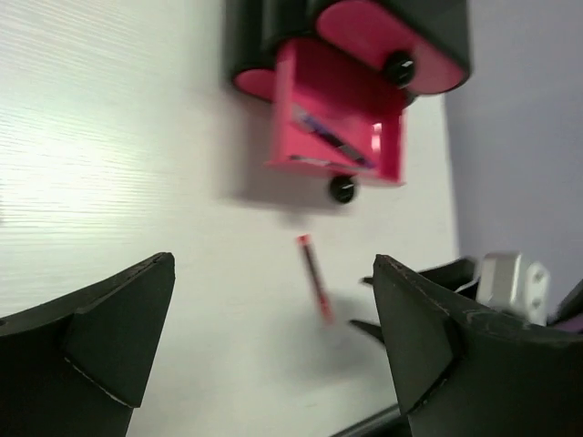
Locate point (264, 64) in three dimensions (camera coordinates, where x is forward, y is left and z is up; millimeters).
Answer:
(332, 19, 147)

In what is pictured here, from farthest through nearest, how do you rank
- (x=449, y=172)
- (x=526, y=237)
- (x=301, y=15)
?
(x=449, y=172)
(x=526, y=237)
(x=301, y=15)

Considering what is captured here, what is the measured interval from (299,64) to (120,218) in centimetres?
20.9

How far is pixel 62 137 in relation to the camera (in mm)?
276

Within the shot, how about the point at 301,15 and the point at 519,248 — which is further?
the point at 519,248

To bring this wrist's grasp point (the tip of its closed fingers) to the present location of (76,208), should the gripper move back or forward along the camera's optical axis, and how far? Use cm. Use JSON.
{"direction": "forward", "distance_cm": 12.9}

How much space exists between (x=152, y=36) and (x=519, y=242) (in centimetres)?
66.0

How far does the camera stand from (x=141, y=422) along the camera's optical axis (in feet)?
0.957

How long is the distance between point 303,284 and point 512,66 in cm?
58.9

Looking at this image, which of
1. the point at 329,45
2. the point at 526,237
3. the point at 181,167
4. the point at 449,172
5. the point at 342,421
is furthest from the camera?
the point at 449,172

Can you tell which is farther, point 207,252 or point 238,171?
point 238,171

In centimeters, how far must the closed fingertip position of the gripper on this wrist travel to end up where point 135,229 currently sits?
19.8

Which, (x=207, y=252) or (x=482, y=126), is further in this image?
(x=482, y=126)

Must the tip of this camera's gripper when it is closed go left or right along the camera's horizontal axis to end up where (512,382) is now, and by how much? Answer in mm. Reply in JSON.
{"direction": "right", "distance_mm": 42}

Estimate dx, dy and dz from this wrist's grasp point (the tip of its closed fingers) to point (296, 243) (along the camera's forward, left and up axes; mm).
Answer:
(269, -19, -8)

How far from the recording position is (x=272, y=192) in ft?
1.327

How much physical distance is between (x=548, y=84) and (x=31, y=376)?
0.789 m

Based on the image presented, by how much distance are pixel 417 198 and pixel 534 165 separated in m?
0.226

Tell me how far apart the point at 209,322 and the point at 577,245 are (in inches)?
23.54

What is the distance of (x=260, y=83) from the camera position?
36.5 centimetres

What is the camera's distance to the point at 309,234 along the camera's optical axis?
0.433 meters

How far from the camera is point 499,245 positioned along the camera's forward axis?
0.661m

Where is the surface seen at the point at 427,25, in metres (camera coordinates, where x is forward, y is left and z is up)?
(0.288, -0.116, 0.160)

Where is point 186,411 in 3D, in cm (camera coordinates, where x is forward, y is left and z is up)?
(31.6, 8.8, -16.9)

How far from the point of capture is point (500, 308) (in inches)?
9.30

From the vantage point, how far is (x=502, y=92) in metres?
0.668

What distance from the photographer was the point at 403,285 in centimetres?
11.0
